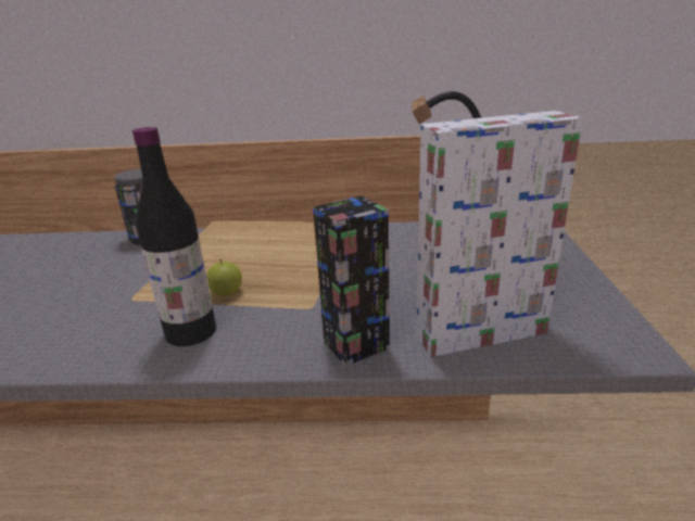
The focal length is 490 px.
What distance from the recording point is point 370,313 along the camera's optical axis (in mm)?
632

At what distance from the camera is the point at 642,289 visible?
2.535 m

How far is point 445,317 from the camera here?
0.632 meters

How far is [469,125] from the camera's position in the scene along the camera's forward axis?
21.53 inches

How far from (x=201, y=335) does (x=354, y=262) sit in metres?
0.272

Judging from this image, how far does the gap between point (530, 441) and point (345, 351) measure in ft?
4.338

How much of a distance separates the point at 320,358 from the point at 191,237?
238 millimetres

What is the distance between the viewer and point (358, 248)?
1.911 ft

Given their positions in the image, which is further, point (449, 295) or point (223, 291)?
point (223, 291)

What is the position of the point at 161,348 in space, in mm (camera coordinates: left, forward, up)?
(267, 700, -127)

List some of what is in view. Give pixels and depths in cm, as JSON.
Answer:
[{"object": "box", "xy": [353, 277], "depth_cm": 59.5}, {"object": "bottle", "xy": [172, 249], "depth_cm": 63.6}]

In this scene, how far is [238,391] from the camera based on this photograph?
0.637m

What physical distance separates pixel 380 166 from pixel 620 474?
1.230m

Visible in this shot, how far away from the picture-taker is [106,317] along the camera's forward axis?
30.83 inches

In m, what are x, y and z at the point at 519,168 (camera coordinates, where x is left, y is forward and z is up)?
(-0.199, 0.565, 0.106)

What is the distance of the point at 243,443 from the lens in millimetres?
1731

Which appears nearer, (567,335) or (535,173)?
(535,173)

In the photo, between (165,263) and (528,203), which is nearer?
(528,203)
